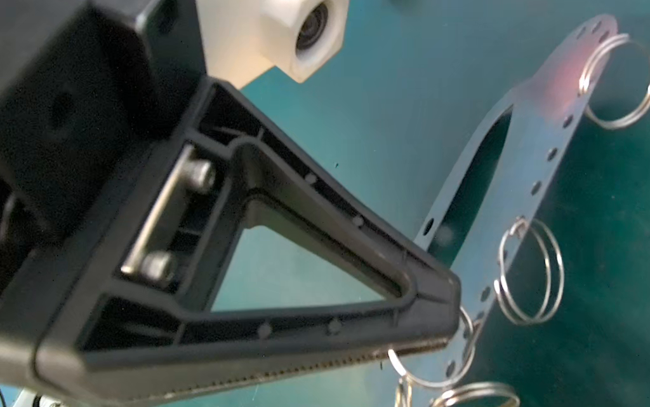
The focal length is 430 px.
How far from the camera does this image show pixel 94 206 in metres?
0.084

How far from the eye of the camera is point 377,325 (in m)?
0.090

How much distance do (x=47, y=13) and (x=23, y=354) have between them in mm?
46

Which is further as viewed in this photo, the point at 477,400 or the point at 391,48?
the point at 391,48

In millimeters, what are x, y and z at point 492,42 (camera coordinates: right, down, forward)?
(82, -73, 195)

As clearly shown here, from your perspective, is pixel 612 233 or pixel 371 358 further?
pixel 612 233

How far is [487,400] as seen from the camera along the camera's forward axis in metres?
0.133

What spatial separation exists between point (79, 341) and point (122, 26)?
0.046 metres

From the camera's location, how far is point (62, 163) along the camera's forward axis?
0.076 meters

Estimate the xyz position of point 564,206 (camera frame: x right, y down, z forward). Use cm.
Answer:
(8.3, 0.1, 13.5)

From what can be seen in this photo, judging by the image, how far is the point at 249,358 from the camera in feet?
0.269

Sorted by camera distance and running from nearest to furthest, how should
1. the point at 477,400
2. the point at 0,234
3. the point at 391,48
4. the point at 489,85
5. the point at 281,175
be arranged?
the point at 0,234 → the point at 281,175 → the point at 477,400 → the point at 489,85 → the point at 391,48

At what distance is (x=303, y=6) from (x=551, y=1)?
118 mm

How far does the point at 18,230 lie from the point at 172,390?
35 mm

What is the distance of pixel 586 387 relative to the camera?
11.0 cm

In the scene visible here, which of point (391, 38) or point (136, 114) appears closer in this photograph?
point (136, 114)

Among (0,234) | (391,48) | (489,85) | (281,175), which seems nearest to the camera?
(0,234)

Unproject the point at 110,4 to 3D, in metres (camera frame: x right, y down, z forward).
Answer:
(-0.033, -0.030, 0.076)

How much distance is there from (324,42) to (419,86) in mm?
93

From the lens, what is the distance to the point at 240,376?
87 millimetres

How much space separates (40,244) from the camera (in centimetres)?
7.9

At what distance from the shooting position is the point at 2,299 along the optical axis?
0.246 feet

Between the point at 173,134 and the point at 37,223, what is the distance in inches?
1.05
